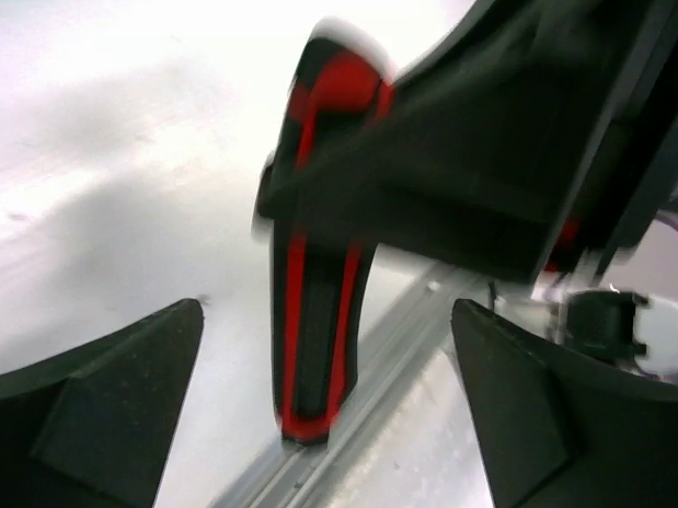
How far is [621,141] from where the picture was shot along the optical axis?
10.8 centimetres

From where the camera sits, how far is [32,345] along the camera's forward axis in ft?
0.71

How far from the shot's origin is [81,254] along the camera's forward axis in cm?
23.2

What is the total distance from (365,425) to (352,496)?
0.06 meters

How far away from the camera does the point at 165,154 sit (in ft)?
0.87

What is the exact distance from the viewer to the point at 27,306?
0.21 meters

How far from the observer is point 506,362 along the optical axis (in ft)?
0.34

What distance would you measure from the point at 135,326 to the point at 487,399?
9.7cm

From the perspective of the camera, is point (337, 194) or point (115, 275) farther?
point (115, 275)

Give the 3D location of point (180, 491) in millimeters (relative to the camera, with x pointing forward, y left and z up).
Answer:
(264, 100, -149)

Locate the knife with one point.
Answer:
(315,321)

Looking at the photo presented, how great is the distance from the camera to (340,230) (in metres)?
0.12

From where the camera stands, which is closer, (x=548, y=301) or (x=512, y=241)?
(x=512, y=241)

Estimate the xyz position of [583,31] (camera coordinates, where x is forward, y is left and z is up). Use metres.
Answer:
(0.098, -0.056, 0.051)

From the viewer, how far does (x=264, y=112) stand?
317mm

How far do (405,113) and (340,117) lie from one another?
0.069 ft

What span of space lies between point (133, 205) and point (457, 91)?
0.21m

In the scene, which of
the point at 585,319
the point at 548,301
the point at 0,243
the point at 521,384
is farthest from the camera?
the point at 548,301
